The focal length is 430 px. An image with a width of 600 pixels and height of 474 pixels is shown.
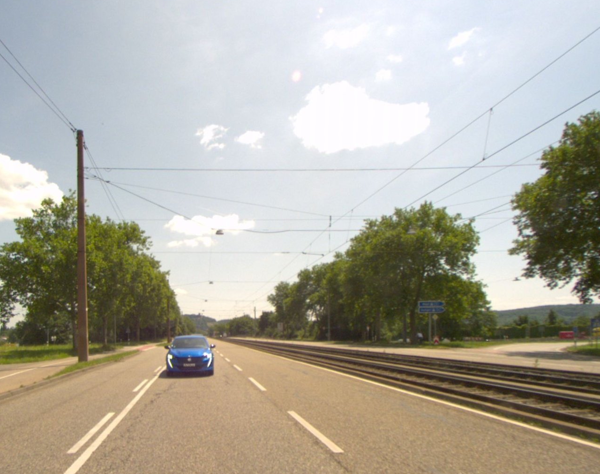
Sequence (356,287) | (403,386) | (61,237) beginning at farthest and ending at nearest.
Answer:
(356,287) → (61,237) → (403,386)

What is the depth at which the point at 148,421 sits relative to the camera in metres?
7.09

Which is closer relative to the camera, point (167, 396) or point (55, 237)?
point (167, 396)

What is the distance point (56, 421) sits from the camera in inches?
270

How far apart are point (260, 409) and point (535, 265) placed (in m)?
35.9

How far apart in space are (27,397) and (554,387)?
1532 cm

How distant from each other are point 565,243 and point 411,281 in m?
19.2

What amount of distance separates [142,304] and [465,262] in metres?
44.5

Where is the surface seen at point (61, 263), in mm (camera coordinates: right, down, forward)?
(-16766, 1523, 27610)

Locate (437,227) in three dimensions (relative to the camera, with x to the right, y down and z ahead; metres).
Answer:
(14.63, -0.44, 54.58)

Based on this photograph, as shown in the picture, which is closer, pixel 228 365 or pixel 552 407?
pixel 552 407

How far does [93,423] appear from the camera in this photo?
270 inches

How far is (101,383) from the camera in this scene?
41.9 feet

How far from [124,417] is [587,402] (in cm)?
998

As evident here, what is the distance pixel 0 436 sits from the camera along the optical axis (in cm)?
570

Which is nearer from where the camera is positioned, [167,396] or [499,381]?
[167,396]

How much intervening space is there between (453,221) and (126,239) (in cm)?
3831

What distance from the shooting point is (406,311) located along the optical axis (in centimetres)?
5349

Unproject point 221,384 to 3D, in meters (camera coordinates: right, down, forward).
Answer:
(-2.53, 4.66, 13.02)

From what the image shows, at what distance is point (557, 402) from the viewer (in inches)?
424

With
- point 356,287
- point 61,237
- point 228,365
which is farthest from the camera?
point 356,287

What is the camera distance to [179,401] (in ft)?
30.7

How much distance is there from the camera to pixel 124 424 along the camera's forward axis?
22.3 feet
